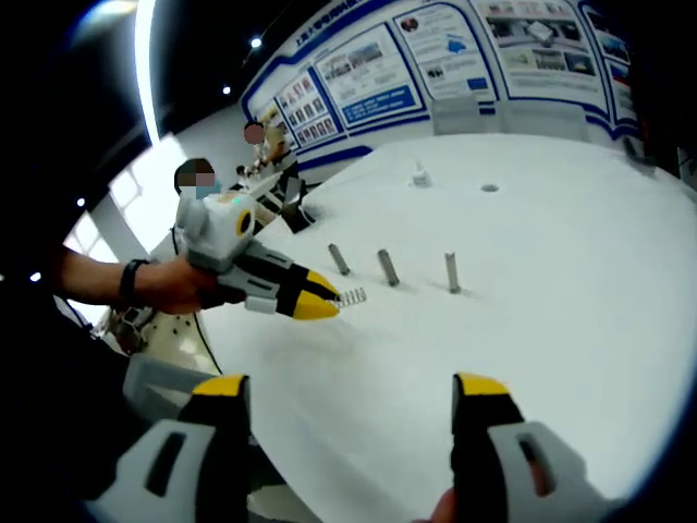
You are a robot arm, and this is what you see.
Prompt: Need the closer of point <162, 257> and point <339, 435> to the camera. Answer in JSON.
Response: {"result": "point <339, 435>"}

Prompt: Estimate the true distance between point <216, 138> and point <174, 207>. Answer in m. Answer in JSON.
Response: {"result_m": 1.5}

Prompt: Tell me the distance from the viewpoint to point <216, 138>. Answer in m. Answer in JSON.
Response: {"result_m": 3.2}

Prompt: Give the depth of point <355, 190> relative to the camera. Answer in m. Answer in JSON.
Response: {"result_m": 0.7}

Prompt: Depth to point <174, 207>, please. Answer in m. Answer in JSON.
Response: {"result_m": 3.0}

